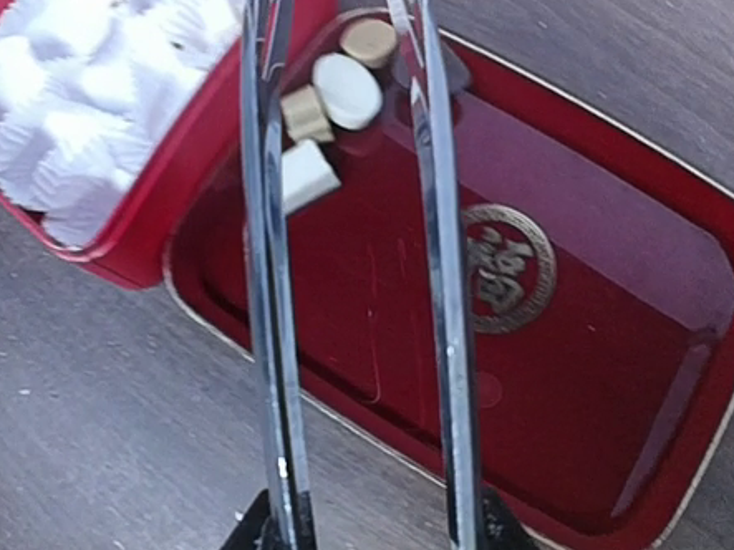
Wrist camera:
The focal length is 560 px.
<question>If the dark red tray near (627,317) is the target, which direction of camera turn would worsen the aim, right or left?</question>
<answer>left</answer>
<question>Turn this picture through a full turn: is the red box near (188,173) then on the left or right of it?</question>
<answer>left</answer>
